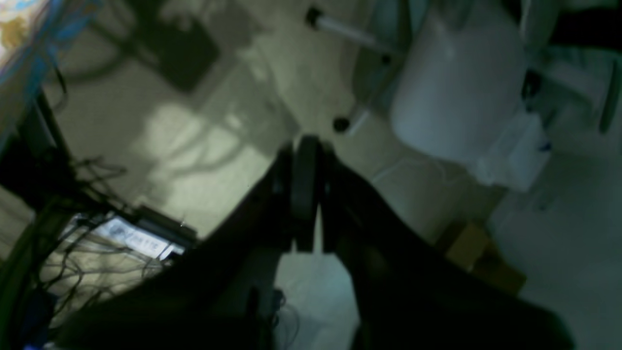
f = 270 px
Give me the depth of the surface at x=127, y=164. Use a full sentence.

The surface at x=127, y=164 is at a depth of 850 mm.

Give me the depth of the surface at x=431, y=193. Use a full sentence.

The surface at x=431, y=193 is at a depth of 1396 mm.

Give me the depth of the surface at x=493, y=84. Use a full sentence.

The surface at x=493, y=84 is at a depth of 699 mm.

Give me the depth of the surface at x=235, y=50. Use a full sentence.

The surface at x=235, y=50 is at a depth of 902 mm.

